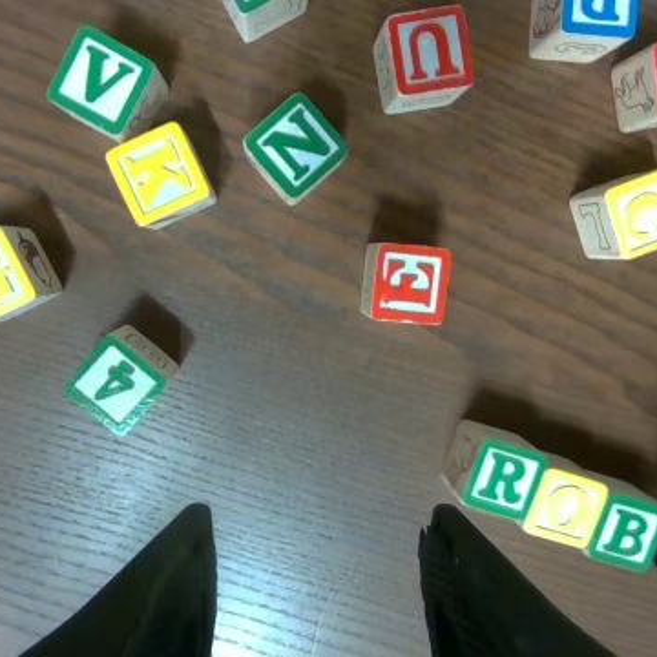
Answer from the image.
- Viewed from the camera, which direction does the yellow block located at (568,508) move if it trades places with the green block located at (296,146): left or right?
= left
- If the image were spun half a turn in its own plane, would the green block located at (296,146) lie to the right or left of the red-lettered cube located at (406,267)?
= right
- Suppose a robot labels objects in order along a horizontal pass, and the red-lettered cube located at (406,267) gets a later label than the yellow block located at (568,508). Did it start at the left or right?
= right
